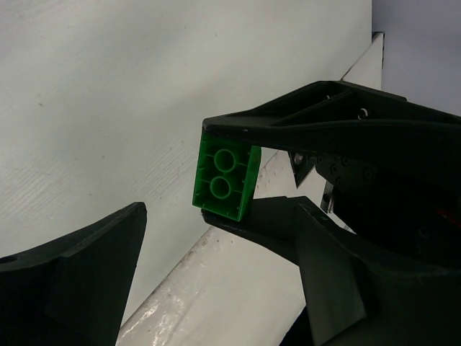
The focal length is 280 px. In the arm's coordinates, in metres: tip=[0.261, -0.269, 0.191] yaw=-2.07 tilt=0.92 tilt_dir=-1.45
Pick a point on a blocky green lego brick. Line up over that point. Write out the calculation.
Blocky green lego brick: at (227, 166)
Going straight down, the gripper lands at: (88, 147)
Offset right in the image ~ 0.015 m
Offset up in the image ~ 0.019 m, ignoring height (the point only appears below the landing spot because of the viewpoint)
Image right, in the arm's axes = (cos(yaw), sin(yaw)) = (cos(-2.07), sin(-2.07)) = (-0.479, -0.878)
Image up, in the arm's axes = (-sin(yaw), cos(yaw)) = (0.878, -0.479)
Move = offset right * image right + offset up * image up = 0.015 * (-0.479, -0.878) + 0.019 * (0.878, -0.479) = (0.009, -0.022) m
Goal = tip + move = (0.261, -0.269) + (0.009, -0.022) = (0.270, -0.291) m
Distance to move = sqrt(0.009**2 + (-0.022)**2) = 0.024 m
Lined up before moving (within 0.02 m)? 0.024 >= 0.02, so no
